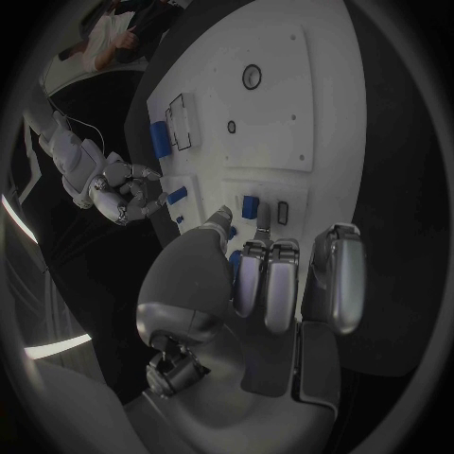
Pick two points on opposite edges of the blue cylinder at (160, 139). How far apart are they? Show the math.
True span ≈ 5.7 cm
Endpoints: (157, 122), (164, 156)
Apparent span = √((164 − 157)² + (156 − 122)²) = 35 px
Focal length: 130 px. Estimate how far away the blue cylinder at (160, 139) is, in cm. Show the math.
Depth = focal length × true span ÷ apparent span = 130 × 5.7 ÷ 35 = 21.2 cm
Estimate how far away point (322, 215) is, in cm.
11.7
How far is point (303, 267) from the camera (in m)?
0.159
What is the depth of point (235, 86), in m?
0.108
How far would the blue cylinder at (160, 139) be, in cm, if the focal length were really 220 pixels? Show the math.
Depth = focal length × true span ÷ apparent span = 220 × 5.7 ÷ 35 = 35.8 cm
